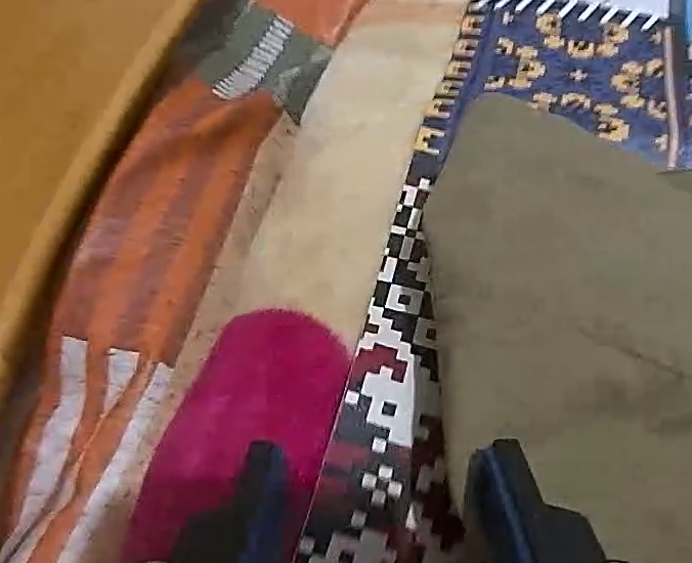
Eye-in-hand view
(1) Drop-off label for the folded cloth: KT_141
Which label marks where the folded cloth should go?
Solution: The folded cloth should go to the spot labelled KT_141.
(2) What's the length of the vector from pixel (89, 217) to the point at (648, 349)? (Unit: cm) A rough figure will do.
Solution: about 22 centimeters
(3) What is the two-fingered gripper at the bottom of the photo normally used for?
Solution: It is normally used for grasping and holding objects so they can be picked up or moved.
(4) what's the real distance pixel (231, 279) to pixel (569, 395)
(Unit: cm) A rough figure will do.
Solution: about 18 centimeters
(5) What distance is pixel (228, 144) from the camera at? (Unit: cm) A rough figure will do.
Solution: about 32 centimeters
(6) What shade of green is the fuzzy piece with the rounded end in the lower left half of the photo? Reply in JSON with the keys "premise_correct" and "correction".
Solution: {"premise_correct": false, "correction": "The fuzzy piece with the rounded end is bright pink, not green."}
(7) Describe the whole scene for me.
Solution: The view looks down on several fabrics and patterned surfaces lying close together, with two dark gripper fingers at the bottom edge. There is an orange striped cloth on the left, a bright pink fuzzy piece near the lower middle, and a large olive-brown cloth on the right. Between them are a beige area and strips with pixel-like patterns in black, white, dark red, blue and yellow.
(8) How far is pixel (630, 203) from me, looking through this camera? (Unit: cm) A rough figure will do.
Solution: about 15 centimeters
